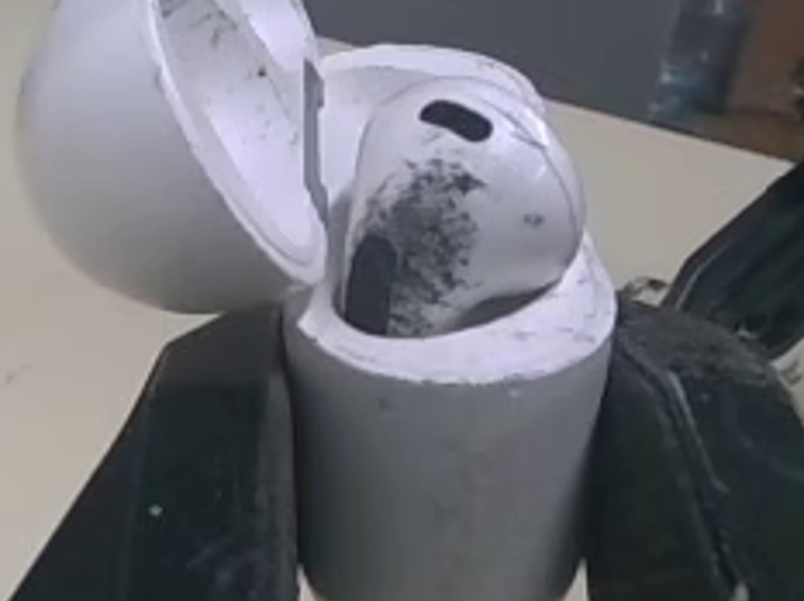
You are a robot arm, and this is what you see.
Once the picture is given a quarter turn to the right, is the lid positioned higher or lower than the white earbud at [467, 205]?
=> Higher.
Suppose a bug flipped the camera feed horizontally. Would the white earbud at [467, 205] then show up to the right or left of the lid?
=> Left.
